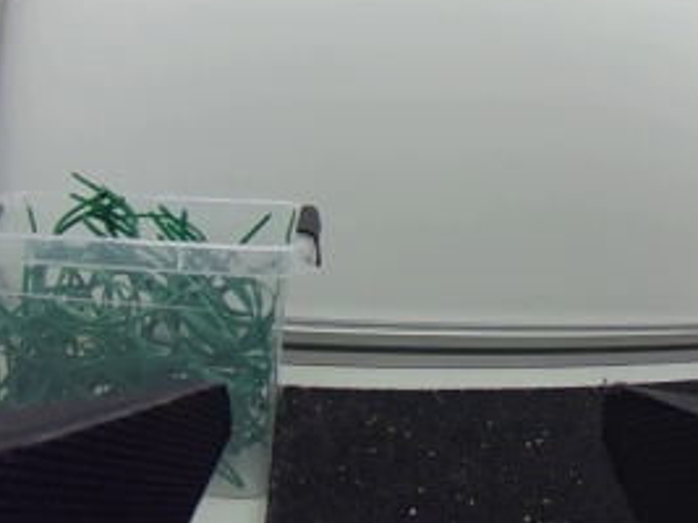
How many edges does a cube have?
Twelve edges
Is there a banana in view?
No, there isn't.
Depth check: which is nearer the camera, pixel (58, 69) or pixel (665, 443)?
Pixel (665, 443) is the nearer one.
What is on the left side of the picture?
It is a clear plastic bin filled with thin strips.
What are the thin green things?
Thin, bendy green strips
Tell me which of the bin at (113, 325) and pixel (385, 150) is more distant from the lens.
It's pixel (385, 150).
